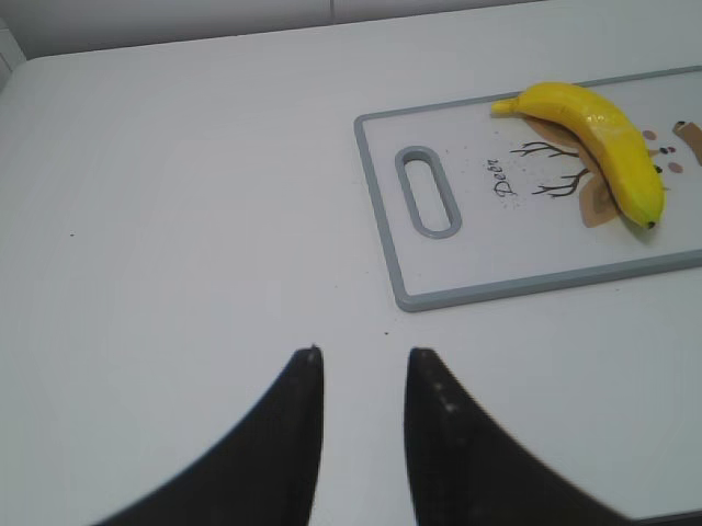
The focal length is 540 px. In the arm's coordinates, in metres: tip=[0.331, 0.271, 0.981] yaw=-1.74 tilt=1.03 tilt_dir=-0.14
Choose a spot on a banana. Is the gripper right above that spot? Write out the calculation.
Banana: at (600, 125)
Spot straight below the gripper: below the image
Gap right in the image ≈ 0.193 m
Gap up in the image ≈ 0.317 m
Image right, in the arm's axes = (cos(yaw), sin(yaw)) = (cos(-1.74), sin(-1.74)) = (-0.168, -0.986)
Image up, in the arm's axes = (-sin(yaw), cos(yaw)) = (0.986, -0.168)
Move = gap right × image right + gap up × image up = 0.193 × (-0.168, -0.986) + 0.317 × (0.986, -0.168) = (0.280, -0.244) m
Goal = tip + move = (0.331, 0.271) + (0.280, -0.244) = (0.611, 0.027) m
Distance to move = √(0.280² + (-0.244)²) = 0.371 m
Lined up (within 0.02 m)? 0.371 ≥ 0.02, so no
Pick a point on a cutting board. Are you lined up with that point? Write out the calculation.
Cutting board: at (494, 207)
Spot straight below the gripper: below the image
Gap right in the image ≈ 0.103 m
Gap up in the image ≈ 0.255 m
Image right, in the arm's axes = (cos(yaw), sin(yaw)) = (cos(-1.74), sin(-1.74)) = (-0.168, -0.986)
Image up, in the arm's axes = (-sin(yaw), cos(yaw)) = (0.986, -0.168)
Move = gap right × image right + gap up × image up = 0.103 × (-0.168, -0.986) + 0.255 × (0.986, -0.168) = (0.234, -0.144) m
Goal = tip + move = (0.331, 0.271) + (0.234, -0.144) = (0.565, 0.127) m
Distance to move = √(0.234² + (-0.144)²) = 0.275 m
Lined up (within 0.02 m)? 0.275 ≥ 0.02, so no
